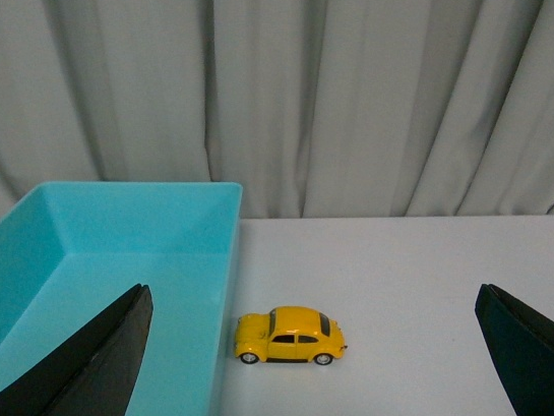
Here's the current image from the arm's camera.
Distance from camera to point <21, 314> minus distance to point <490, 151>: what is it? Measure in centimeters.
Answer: approximately -10.9cm
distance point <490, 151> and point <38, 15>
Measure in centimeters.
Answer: approximately 56.1cm
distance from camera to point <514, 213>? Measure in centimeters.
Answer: approximately 61.6cm
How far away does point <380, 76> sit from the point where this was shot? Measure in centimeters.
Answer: approximately 46.7cm
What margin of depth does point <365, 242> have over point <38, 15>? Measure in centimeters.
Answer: approximately 13.9cm
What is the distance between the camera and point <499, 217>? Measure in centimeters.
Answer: approximately 61.3cm
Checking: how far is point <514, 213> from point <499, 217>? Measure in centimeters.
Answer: approximately 2.6cm
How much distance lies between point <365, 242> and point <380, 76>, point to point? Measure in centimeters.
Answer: approximately 21.5cm
